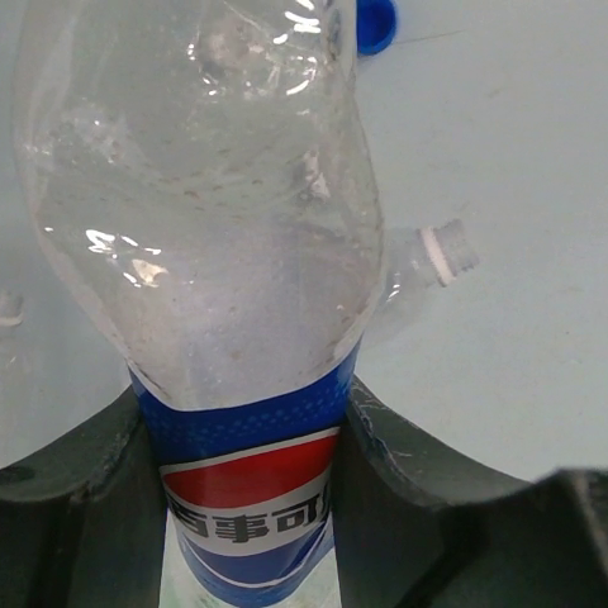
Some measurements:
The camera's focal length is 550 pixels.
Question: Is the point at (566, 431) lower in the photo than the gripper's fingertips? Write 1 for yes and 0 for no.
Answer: 1.

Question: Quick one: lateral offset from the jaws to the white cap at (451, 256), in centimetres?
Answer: Right by 9.9 centimetres.

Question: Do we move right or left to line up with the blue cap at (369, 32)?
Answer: Right.

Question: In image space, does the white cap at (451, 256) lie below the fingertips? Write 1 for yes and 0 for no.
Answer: 0.

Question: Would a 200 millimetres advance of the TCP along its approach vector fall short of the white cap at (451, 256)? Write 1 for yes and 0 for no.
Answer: 0

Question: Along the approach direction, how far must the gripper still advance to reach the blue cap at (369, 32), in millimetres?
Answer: 234 millimetres.

